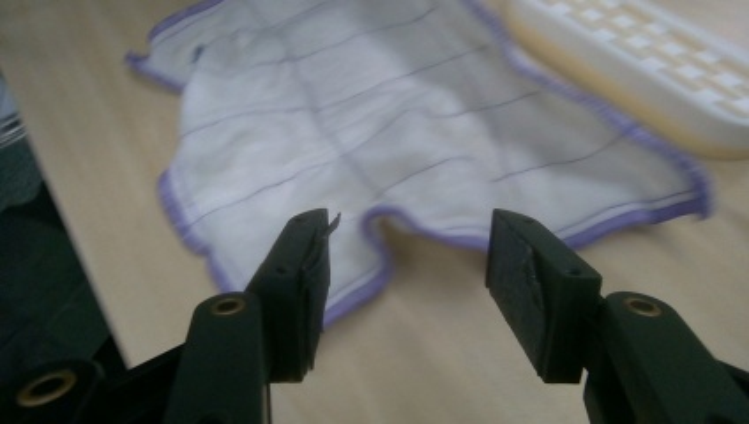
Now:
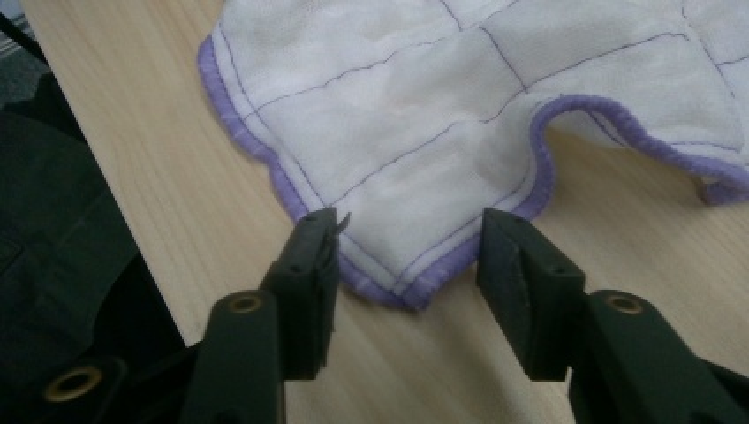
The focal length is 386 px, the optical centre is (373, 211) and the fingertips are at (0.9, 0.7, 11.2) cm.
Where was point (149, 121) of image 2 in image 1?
[122, 229]
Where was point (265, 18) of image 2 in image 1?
[207, 154]
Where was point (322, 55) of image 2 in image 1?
[247, 177]
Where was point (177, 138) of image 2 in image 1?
[142, 241]
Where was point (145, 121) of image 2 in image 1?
[120, 229]
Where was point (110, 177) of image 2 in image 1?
[93, 272]
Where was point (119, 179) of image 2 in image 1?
[99, 272]
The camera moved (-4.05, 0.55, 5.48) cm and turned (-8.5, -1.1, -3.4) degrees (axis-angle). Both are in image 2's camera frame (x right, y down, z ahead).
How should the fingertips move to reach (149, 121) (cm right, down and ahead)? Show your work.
Match in image 1: (122, 229)
Lens distortion: small
Without the rotation = (122, 229) rotated by (8.5, 1.1, 3.4) degrees = (132, 157)
Parallax in y = 157 - 121 = 36 px
Pixels from centre = 157 - 211 = -54 px
Depth = (focal length × move down - pixels from centre × move ahead) / parallax = (386 × 0.55 - (-54) × 5.48) / 36 = (212.3 - (-295.92)) / 36 = 508.22 / 36 = 14.1 cm
Right of the camera ≈ -8.3 cm
Down from the camera ≈ -3.4 cm
From the fingertips = (right, down, depth) - fingertips = (-8.3, -3.4, 14.1) - (0.9, 0.7, 11.2) = (-9.2, -4.1, 2.9) cm
Between the fingers? no
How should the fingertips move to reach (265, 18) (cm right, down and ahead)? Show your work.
Match in image 1: (207, 154)
Lens distortion: small
Without the rotation = (207, 154) rotated by (8.5, 1.1, 3.4) degrees = (215, 85)
Parallax in y = 85 - 18 = 67 px
Pixels from centre = 85 - 211 = -126 px
Depth = (focal length × move down - pixels from centre × move ahead) / parallax = (386 × 0.55 - (-126) × 5.48) / 67 = (212.3 - (-690.48)) / 67 = 902.78 / 67 = 13.5 cm
Right of the camera = (x - centre x) × depth / focal length = (265 - 373) × 13.5 / 386 = -3.8 cm
Down from the camera = (y - centre y) × depth / focal length = (18 - 211) × 13.5 / 386 = -6.8 cm
From the fingertips = (right, down, depth) - fingertips = (-3.8, -6.8, 13.5) - (0.9, 0.7, 11.2) = (-4.7, -7.5, 2.3) cm
Between the fingers? no
